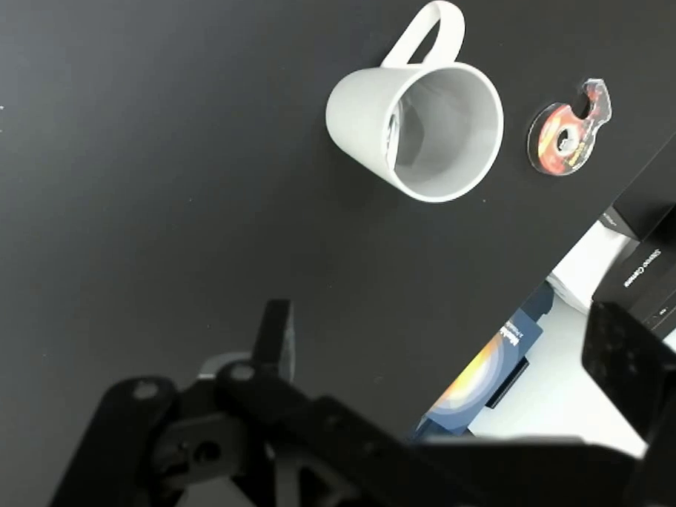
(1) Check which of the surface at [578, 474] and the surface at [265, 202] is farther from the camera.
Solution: the surface at [265, 202]
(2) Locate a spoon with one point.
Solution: I'd need a view that shows the spoon, and this one doesn't.
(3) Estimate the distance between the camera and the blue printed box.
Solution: 89.4cm
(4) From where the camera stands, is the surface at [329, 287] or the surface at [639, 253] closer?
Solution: the surface at [329, 287]
